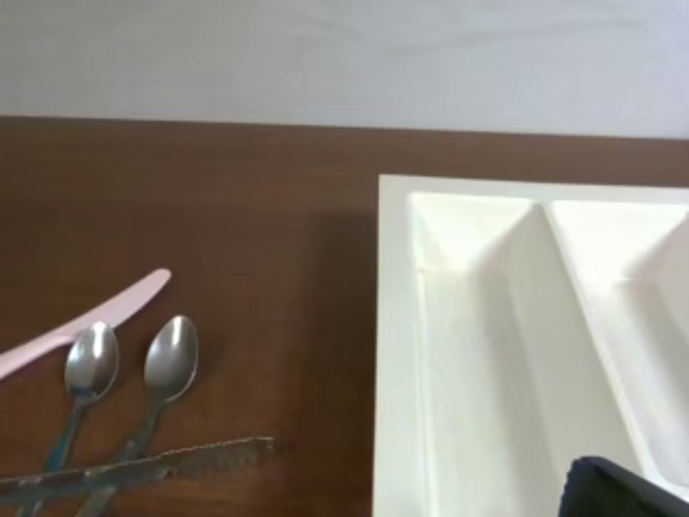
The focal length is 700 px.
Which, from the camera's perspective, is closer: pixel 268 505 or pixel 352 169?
pixel 268 505

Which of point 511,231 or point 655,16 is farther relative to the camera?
point 655,16

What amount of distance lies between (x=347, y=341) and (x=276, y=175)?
0.648ft

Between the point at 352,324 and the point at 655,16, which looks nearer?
the point at 352,324

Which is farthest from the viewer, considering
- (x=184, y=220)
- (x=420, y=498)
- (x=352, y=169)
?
(x=352, y=169)

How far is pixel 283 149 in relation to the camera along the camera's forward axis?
1.885 ft

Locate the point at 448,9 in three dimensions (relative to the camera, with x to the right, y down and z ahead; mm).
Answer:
(79, -194, 561)

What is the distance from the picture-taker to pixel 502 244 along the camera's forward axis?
1.419ft

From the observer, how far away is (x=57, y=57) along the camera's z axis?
0.589 meters

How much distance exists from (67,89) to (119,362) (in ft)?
1.158

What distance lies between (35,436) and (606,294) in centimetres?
32.6

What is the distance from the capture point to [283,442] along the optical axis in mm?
319

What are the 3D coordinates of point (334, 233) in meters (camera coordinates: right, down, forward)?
(-0.008, -0.017, 0.472)

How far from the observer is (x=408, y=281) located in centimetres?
34.9

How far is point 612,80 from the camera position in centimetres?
58.8

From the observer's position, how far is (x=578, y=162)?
572 millimetres

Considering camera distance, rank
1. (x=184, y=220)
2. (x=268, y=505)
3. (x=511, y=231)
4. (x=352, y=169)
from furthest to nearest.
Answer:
(x=352, y=169), (x=184, y=220), (x=511, y=231), (x=268, y=505)

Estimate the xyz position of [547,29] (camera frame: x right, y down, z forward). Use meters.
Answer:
(0.154, -0.178, 0.568)

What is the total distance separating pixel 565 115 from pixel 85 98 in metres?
0.415

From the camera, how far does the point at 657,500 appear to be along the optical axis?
84mm

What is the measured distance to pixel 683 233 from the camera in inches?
16.66

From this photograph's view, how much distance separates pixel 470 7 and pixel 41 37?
0.361 meters

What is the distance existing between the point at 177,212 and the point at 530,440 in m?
0.276
